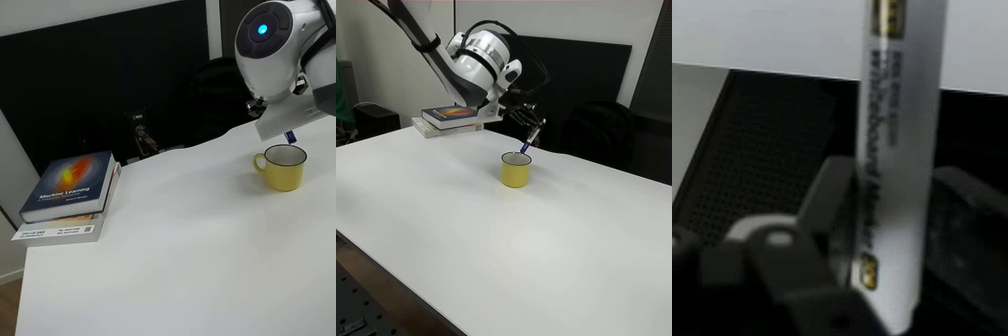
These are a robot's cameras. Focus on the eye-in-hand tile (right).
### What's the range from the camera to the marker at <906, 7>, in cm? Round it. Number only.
14

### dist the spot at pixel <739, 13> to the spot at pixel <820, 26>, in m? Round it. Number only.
0.06

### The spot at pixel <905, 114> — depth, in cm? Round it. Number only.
15

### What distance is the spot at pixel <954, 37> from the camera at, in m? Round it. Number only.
0.46

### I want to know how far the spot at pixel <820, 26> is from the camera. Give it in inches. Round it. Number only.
19

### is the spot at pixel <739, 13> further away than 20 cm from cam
Yep

